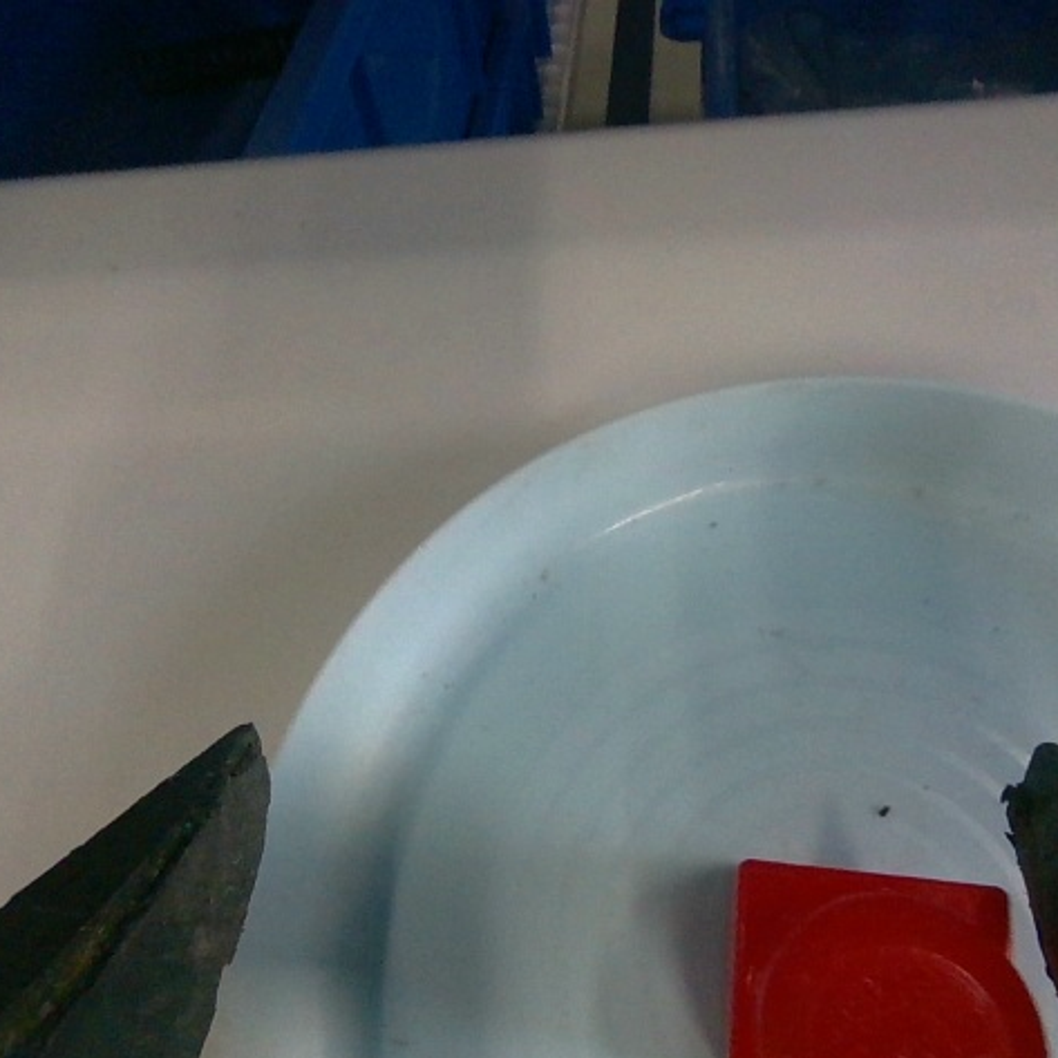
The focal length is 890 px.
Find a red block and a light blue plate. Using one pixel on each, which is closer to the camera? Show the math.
Red block: pixel (866, 971), depth ≈ 8.8 cm
Light blue plate: pixel (772, 620), depth ≈ 15.1 cm
Depths: 8.8 < 15.1
Closer to the camera: red block
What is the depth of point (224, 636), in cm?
17.0
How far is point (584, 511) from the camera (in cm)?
16.1
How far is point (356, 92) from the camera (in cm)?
38.2
